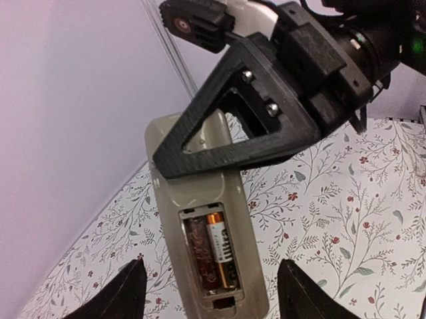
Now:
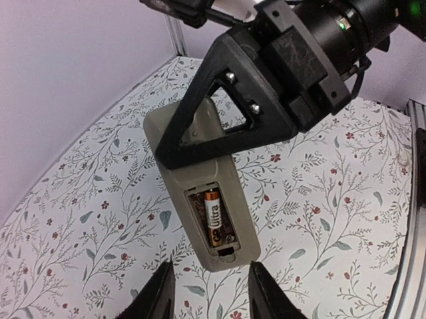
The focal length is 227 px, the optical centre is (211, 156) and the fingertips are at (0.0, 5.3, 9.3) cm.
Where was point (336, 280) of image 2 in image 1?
[360, 305]
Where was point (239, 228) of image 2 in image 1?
[245, 271]
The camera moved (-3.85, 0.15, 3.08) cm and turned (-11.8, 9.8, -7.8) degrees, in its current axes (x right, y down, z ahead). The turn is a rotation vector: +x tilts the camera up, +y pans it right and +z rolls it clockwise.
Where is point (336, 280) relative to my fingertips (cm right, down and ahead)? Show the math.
Same point in image 1: (360, 305)
Lens distortion: too large to triangulate
Estimated depth: about 23.8 cm
Right of the camera: about 16.5 cm
Down from the camera: about 16.4 cm
Offset = (right, down, depth) - fingertips = (16.5, 16.4, 23.8) - (0.0, 5.3, 9.3) = (16.5, 11.1, 14.5) cm
Between the fingers? no
